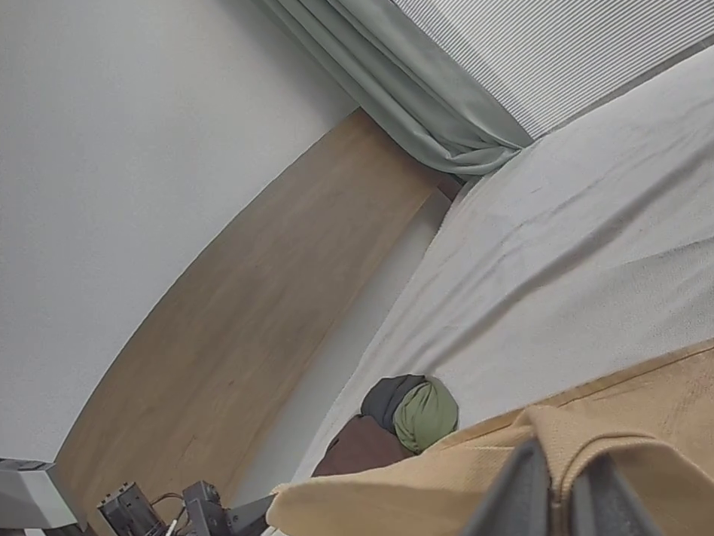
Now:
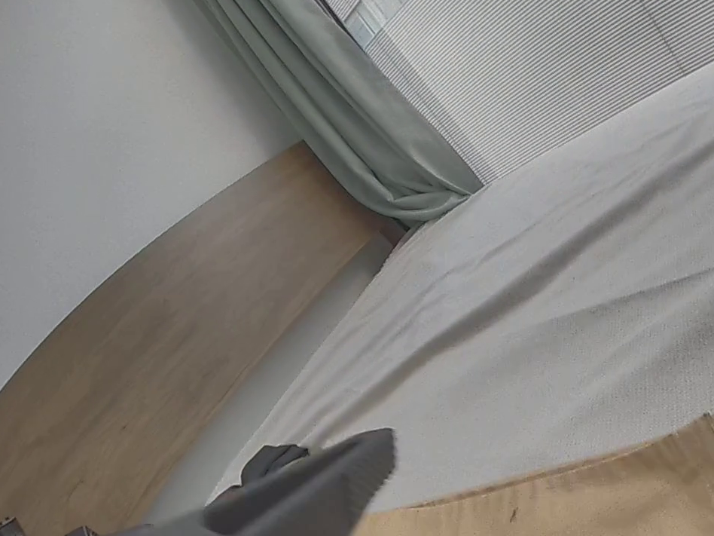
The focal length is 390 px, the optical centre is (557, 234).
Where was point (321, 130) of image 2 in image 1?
[379, 98]
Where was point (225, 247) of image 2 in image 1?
[304, 213]
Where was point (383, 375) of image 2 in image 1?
[483, 312]
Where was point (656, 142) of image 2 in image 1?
[699, 111]
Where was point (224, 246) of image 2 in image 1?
[304, 212]
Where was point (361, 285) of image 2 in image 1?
[428, 236]
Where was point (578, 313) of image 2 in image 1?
[649, 258]
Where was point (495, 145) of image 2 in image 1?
[542, 101]
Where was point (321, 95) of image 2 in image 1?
[376, 65]
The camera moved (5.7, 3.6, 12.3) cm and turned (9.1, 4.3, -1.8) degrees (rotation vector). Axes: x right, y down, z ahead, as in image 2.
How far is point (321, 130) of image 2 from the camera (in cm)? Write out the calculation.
In image 1: (379, 98)
Lens distortion: too large to triangulate
Estimated depth ≈ 103.1 cm
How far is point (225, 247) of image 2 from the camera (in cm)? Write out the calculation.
In image 1: (304, 213)
Lens distortion: too large to triangulate
Estimated depth ≈ 80.9 cm
